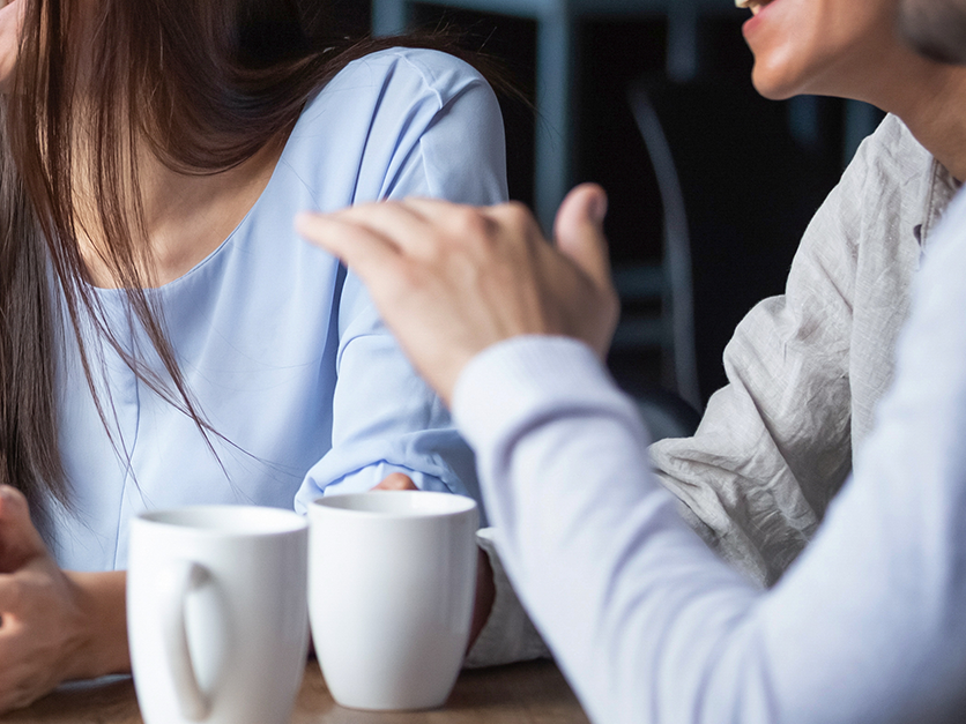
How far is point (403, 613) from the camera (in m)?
2.45
